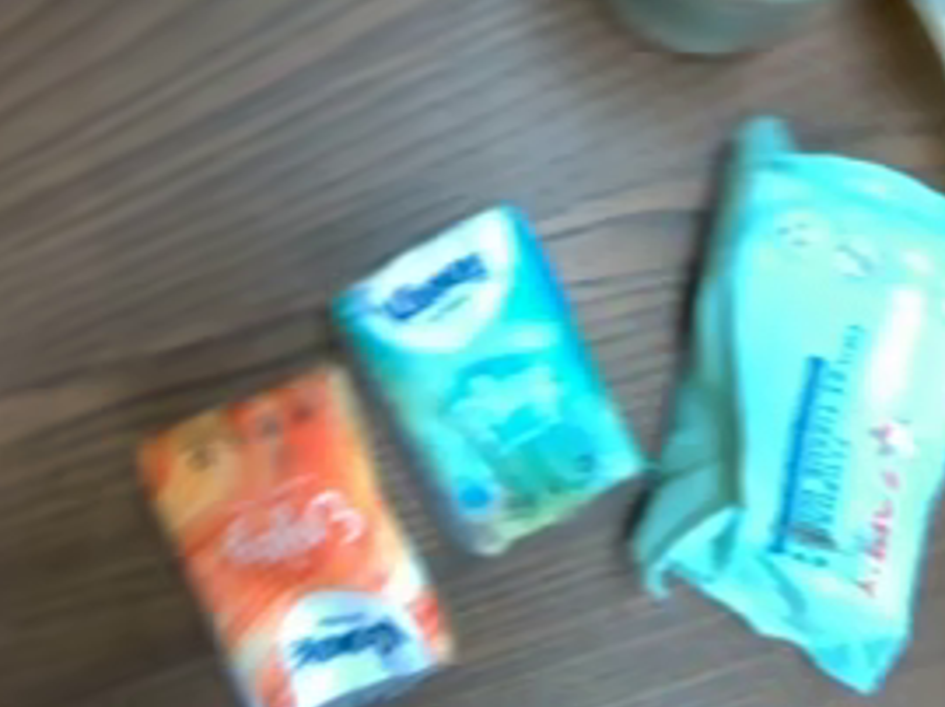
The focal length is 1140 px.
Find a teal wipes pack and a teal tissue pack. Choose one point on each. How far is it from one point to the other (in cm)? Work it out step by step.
Teal wipes pack: pixel (852, 271), depth ~ 28.4 cm
Teal tissue pack: pixel (456, 323), depth ~ 26.8 cm
Gap in the image plane ~ 10.0 cm
Depth gap = 28.4 - 26.8 = 1.6 cm
Straight-line distance = sqrt(gap in the image plane**2 + depth gap**2) = sqrt(10.0**2 + 1.6**2) = 10.1 cm
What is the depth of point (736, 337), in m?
0.28
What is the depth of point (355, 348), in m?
0.29
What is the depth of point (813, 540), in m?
0.27
